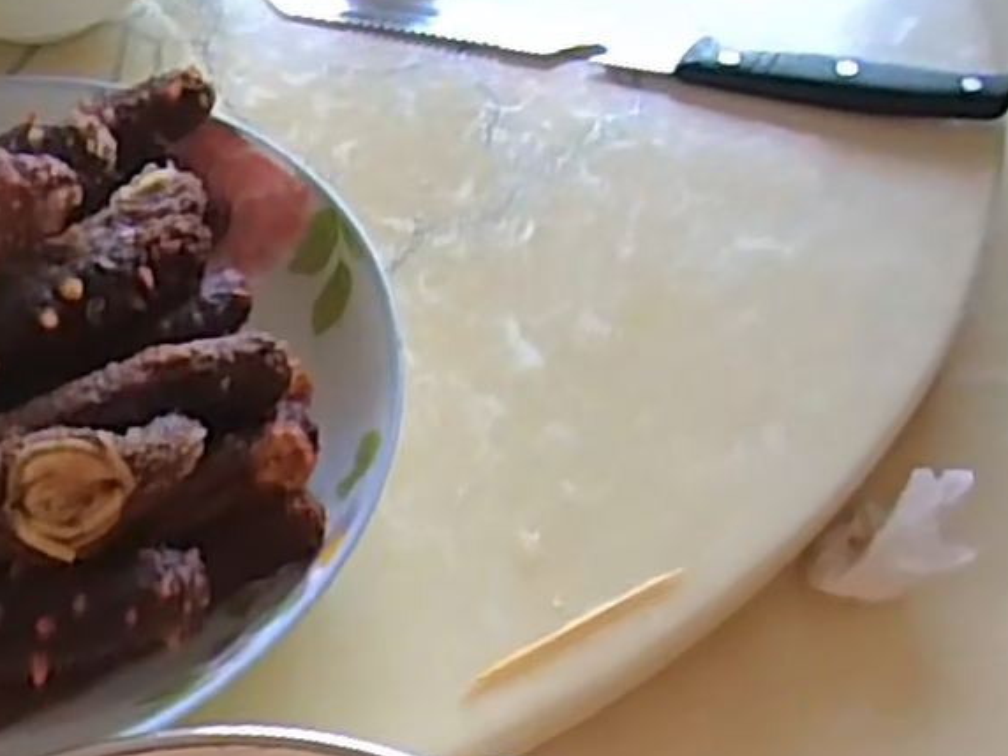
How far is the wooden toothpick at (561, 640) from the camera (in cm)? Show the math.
Edge pixels: (468, 688), (683, 570)
True span ≈ 5.7 cm
Apparent span = √((683 − 468)² + (688 − 570)²) = 245 px
Focal length ≈ 1290 px
Distance = focal length × true span / apparent span = 1290 × 5.7 / 245 = 30.0 cm
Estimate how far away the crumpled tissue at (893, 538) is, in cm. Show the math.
Edge pixels: (809, 563), (973, 486)
True span ≈ 4.8 cm
Apparent span = √((973 − 809)² + (563 − 486)²) = 181 px
Distance = focal length × true span / apparent span = 1290 × 4.8 / 181 = 34.2 cm
